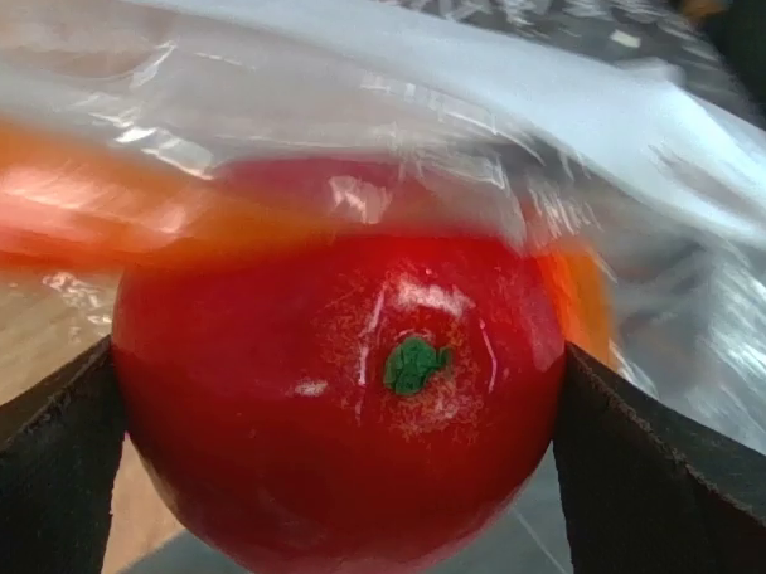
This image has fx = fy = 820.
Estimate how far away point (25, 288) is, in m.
0.21
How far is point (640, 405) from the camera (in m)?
0.11
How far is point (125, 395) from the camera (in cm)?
13.1
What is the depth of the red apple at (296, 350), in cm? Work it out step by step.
True span ≈ 6.2 cm
Edges: (179, 271), (513, 497)
Span in pixels = √((513 − 179)² + (497 − 271)²) = 403 px
Depth = focal length × true span ÷ span in pixels = 820 × 6.2 ÷ 403 = 12.6 cm
